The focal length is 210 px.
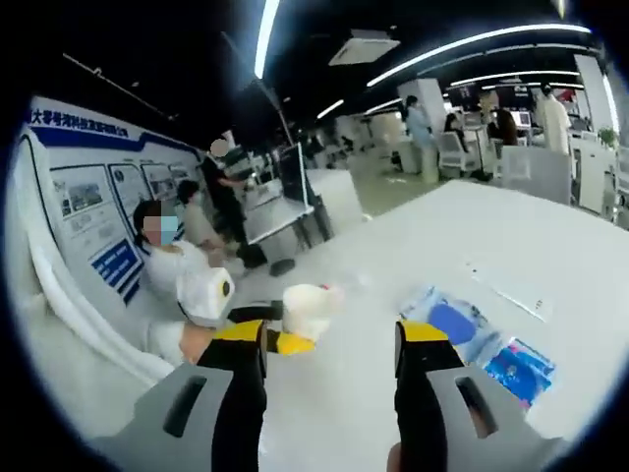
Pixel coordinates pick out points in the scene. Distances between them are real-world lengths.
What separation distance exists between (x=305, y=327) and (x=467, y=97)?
12.396 feet

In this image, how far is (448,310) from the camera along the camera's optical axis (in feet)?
1.13

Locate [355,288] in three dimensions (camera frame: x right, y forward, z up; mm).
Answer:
(76, 527, -154)

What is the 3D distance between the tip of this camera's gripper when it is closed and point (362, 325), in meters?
0.32

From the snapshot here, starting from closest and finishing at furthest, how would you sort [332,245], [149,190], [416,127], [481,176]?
[332,245]
[149,190]
[481,176]
[416,127]

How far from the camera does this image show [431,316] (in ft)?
1.15

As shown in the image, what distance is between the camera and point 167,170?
2.83 m

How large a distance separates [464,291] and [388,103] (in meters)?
5.25

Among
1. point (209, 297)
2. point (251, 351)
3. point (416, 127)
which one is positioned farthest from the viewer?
point (416, 127)

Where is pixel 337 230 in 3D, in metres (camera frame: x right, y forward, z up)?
(0.129, 2.351, -0.008)

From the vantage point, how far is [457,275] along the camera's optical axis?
428 millimetres

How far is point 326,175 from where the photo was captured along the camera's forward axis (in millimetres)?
2349

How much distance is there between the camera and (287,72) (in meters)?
3.09

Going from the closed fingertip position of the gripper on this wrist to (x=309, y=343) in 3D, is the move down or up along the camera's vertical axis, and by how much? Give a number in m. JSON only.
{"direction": "down", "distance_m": 0.093}

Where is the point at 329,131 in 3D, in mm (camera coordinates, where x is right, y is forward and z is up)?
(90, 4930, 2535)

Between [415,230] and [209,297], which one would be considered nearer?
[209,297]

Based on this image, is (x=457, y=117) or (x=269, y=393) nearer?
(x=269, y=393)

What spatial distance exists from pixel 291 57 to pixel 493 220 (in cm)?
375.3

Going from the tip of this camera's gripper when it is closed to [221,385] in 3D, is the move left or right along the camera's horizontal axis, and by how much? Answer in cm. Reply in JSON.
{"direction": "left", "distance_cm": 4.7}

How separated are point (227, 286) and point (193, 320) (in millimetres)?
73

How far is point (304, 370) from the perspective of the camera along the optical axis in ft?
1.12

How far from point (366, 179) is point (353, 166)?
0.55 meters

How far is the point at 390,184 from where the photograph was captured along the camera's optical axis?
4.06m

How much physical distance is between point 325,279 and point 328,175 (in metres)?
1.87

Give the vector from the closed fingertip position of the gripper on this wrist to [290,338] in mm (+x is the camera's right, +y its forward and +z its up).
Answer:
(-58, 112, -86)

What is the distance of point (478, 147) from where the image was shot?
2540 millimetres

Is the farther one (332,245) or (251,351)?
(332,245)
